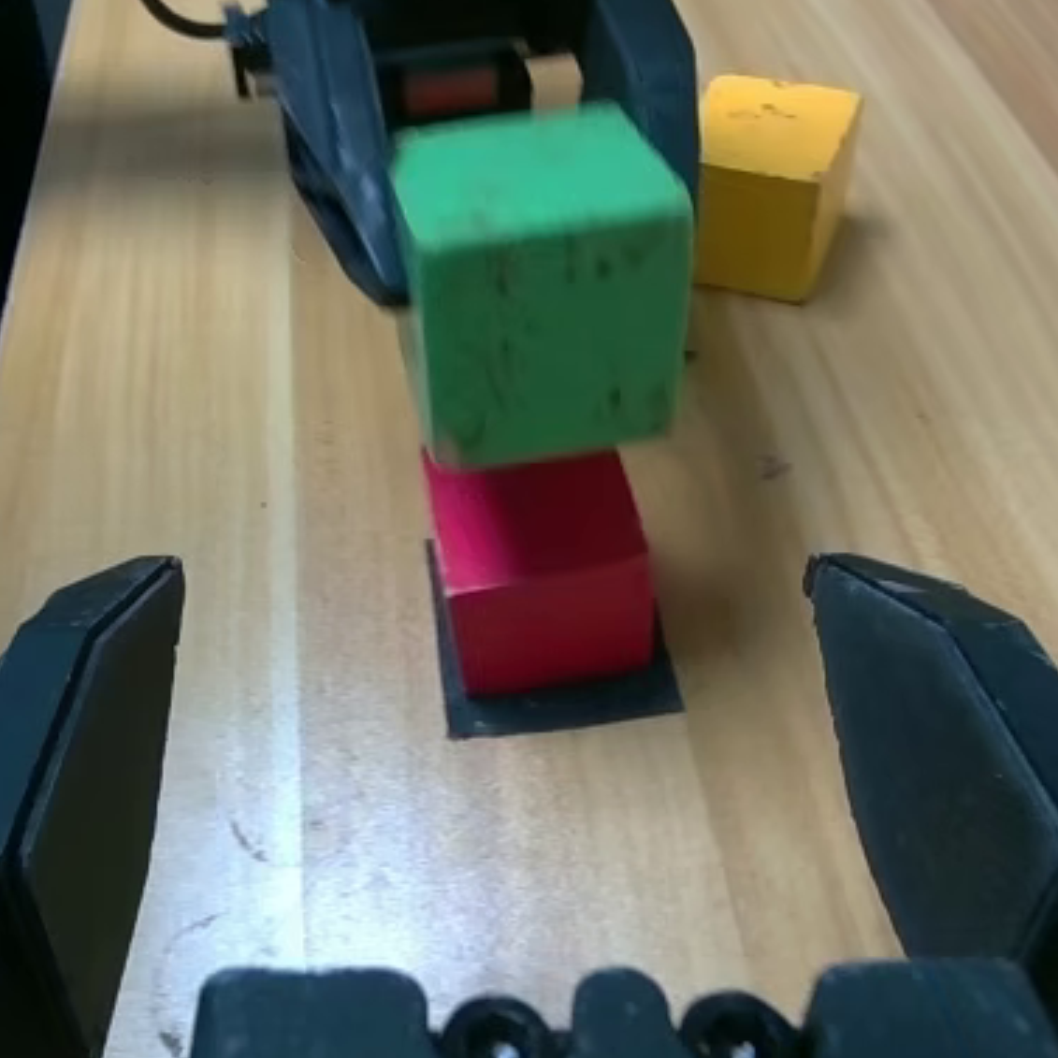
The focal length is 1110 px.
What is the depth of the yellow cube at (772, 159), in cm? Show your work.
Actual size ≈ 5.4 cm
Edges: (753, 295), (784, 82)
Size in pixels = √((784 - 753)² + (295 - 82)²) = 215 px
Depth = focal length · actual size / size in pixels = 1110 · 5.4 / 215 = 27.9 cm
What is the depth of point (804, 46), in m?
0.360
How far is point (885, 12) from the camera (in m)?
0.365
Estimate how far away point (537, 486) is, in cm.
21.9
